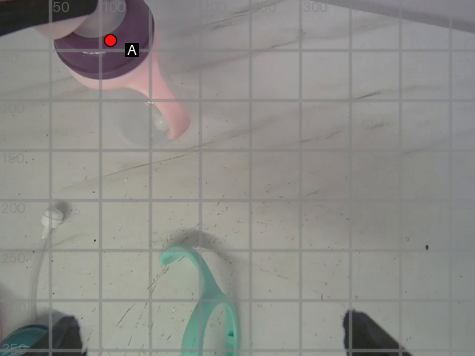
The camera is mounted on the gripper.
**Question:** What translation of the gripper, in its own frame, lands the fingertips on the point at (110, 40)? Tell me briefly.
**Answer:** Move 64 millimetres to the left, 67 millimetres up and 135 millimetres forward.

